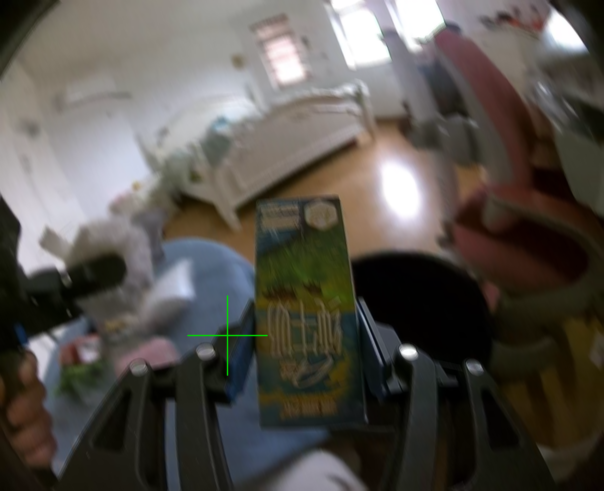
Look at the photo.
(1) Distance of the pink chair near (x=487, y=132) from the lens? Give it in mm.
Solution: 229
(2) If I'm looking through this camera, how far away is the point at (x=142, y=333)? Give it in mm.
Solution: 204
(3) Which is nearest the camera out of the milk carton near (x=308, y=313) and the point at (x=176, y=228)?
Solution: milk carton near (x=308, y=313)
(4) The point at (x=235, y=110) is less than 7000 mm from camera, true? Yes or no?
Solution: Yes
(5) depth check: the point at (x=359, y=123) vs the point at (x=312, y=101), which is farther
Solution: point at (x=359, y=123)
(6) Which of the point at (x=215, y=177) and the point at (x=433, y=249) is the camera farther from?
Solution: point at (x=215, y=177)
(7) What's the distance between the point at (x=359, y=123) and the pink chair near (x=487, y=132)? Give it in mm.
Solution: 2297
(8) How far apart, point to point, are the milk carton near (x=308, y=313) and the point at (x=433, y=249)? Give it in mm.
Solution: 970
